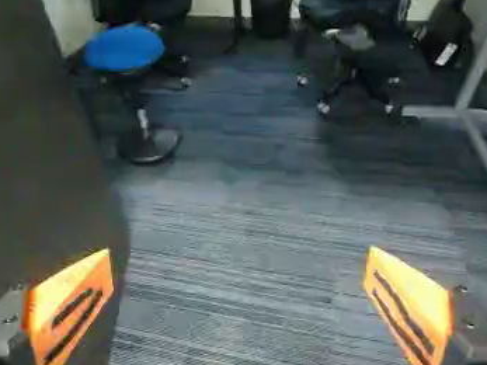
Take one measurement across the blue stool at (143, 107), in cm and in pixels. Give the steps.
Actual size: about 59.9 cm
Opposite edges: (115, 28), (162, 159)
Apparent size = sqrt((162 - 115)^2 + (159 - 28)^2) = 139 px
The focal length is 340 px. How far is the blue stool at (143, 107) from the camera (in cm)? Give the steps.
Depth = focal length * actual size / apparent size = 340 * 59.9 / 139 = 146.5 cm
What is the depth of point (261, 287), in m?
1.160
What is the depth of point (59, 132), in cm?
79.6
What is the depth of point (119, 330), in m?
1.072
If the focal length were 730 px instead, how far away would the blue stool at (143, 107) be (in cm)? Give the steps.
Depth = focal length * actual size / apparent size = 730 * 59.9 / 139 = 314.6 cm
